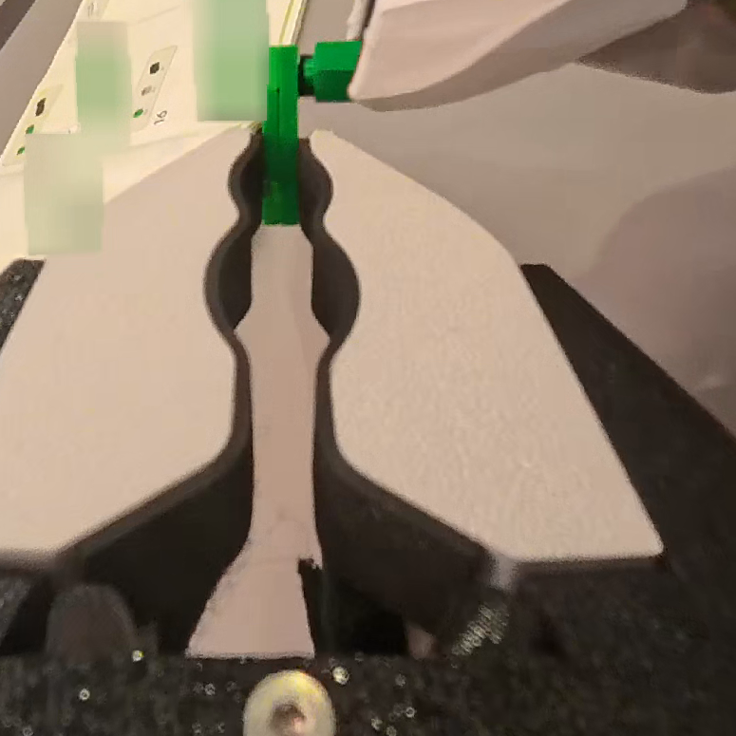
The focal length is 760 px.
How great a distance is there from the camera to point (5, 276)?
8.8cm

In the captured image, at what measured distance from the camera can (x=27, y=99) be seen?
1.299 ft

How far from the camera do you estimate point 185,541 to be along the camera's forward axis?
74 millimetres

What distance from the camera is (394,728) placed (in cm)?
5.7

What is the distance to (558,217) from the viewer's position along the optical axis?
214 mm

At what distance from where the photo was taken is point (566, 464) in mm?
78

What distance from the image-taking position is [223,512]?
7.5 centimetres
